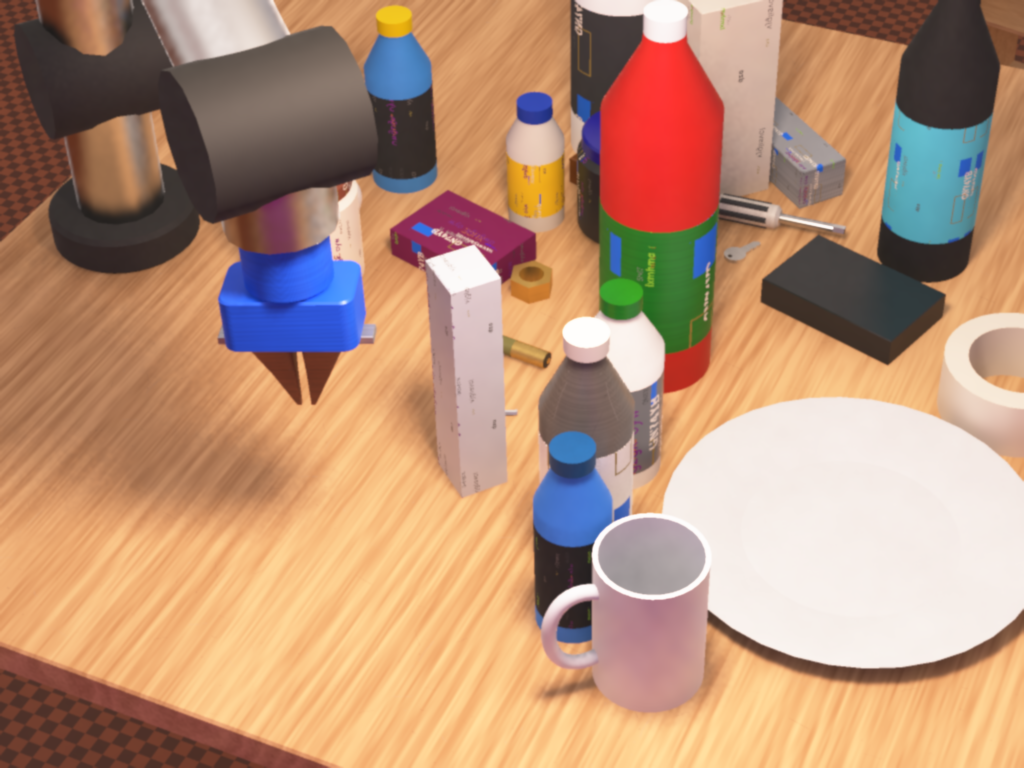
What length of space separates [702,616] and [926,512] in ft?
0.803

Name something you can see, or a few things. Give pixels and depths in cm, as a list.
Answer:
- box (853, 299): 155.2 cm
- bottle (664, 189): 138.4 cm

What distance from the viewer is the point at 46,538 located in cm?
140.8

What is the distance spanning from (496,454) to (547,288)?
22.3 centimetres

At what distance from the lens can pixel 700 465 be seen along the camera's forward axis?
1.428m

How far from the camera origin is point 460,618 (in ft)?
4.398

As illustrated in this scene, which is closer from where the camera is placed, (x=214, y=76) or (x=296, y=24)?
(x=214, y=76)

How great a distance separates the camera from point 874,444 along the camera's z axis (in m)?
1.449

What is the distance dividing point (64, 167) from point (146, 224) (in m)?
1.424

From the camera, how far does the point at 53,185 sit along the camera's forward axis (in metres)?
2.956

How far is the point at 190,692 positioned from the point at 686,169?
0.496 m

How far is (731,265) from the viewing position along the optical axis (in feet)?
5.349

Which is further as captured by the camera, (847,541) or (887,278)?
(887,278)

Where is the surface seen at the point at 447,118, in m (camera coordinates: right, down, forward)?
(-0.060, -0.245, 1.807)

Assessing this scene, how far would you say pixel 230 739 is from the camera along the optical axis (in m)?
1.281

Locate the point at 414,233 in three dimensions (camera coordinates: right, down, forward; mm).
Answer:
(-81, -125, 1627)

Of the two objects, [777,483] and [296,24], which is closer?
[777,483]

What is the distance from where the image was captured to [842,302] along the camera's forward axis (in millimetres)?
1550
